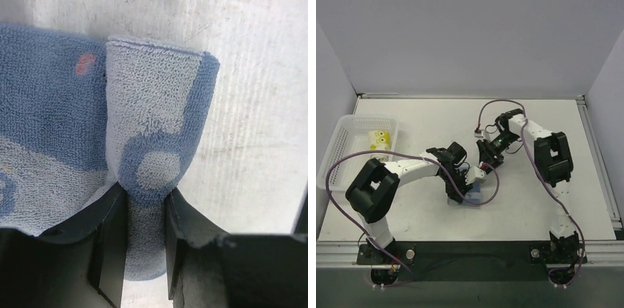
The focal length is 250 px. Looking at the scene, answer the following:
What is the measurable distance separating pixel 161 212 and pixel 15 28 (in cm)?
11.0

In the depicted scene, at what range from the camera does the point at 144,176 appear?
117 millimetres

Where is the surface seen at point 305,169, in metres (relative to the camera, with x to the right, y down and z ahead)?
(0.128, 0.013, 0.210)

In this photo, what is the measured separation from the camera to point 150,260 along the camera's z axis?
0.132 meters

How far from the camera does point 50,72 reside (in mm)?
125

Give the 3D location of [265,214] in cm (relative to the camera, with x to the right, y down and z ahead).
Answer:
(9.6, 5.2, 21.5)

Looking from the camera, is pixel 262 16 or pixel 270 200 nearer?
pixel 262 16

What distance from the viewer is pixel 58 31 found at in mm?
122

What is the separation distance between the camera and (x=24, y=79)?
123 millimetres

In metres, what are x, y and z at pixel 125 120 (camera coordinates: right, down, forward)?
(-0.013, -0.014, 0.111)

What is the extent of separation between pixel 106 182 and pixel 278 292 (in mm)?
132

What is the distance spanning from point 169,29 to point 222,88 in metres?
0.050

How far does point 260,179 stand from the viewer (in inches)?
7.83

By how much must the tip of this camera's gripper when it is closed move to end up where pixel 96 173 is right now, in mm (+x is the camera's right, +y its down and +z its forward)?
(-30, -8, 1)

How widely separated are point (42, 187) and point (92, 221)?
7.4cm

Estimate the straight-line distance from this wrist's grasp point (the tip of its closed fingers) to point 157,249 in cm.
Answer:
3.6

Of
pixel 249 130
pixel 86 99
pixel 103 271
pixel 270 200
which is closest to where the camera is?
pixel 103 271

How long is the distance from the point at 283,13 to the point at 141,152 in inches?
5.11

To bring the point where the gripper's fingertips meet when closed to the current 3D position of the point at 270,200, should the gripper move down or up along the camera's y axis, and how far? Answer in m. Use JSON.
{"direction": "down", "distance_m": 0.020}

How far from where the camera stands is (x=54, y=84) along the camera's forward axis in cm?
12.7

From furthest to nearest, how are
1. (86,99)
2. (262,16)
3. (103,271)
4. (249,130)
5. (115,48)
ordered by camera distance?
(249,130) > (262,16) > (86,99) > (115,48) > (103,271)

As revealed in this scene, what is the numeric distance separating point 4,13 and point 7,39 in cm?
1.2

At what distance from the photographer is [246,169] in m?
0.191

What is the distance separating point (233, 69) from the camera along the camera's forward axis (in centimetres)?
15.9

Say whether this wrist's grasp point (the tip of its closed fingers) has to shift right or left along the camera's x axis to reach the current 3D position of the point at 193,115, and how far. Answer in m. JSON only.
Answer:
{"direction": "right", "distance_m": 0.022}

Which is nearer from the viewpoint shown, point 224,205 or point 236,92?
point 236,92

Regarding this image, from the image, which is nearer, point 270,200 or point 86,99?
point 86,99
